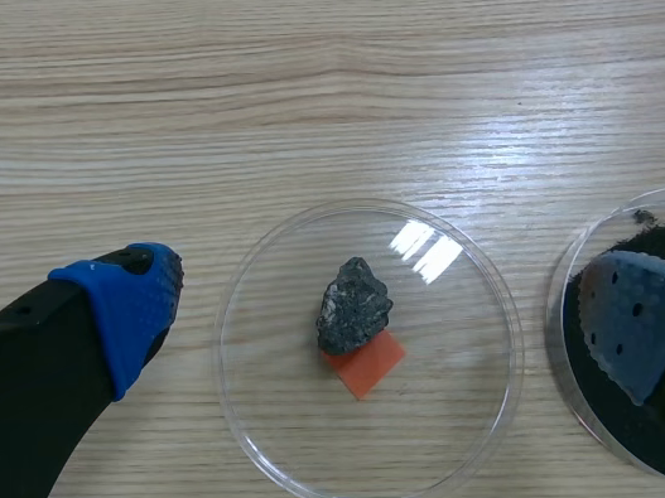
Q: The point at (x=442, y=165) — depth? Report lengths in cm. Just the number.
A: 17.8
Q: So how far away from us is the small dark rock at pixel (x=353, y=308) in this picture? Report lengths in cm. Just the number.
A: 14.7
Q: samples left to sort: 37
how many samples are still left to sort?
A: there are 37 samples left to sort.
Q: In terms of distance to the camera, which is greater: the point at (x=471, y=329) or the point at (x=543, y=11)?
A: point at (x=543, y=11)
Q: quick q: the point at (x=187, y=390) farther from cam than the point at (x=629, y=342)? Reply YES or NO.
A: YES.
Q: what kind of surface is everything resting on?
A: it's all on a light surface with a wood grain pattern.
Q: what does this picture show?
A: a dark, rough rock and an orange square sit in a clear round dish, with a blue-tipped gripper finger on the left and another dish holding dark powder under a pale blue fingertip on the right.
